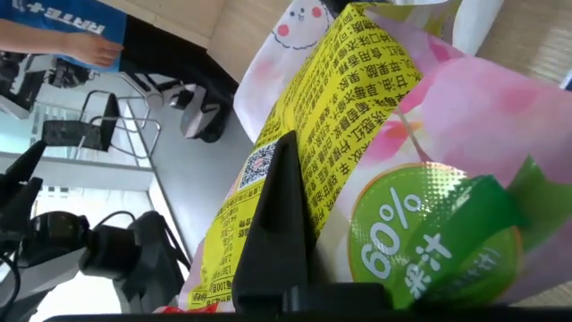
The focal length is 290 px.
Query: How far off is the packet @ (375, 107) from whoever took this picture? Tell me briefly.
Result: Along the camera's viewing axis, the packet @ (375, 107) is 0.084 m out.
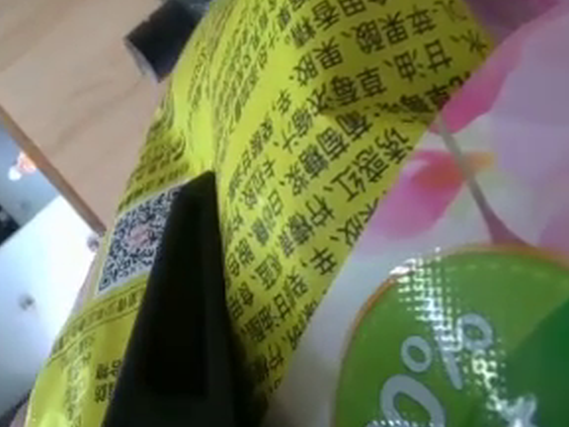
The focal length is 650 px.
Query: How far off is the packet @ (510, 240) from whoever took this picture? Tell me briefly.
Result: Along the camera's viewing axis, the packet @ (510, 240) is 0.066 m out.
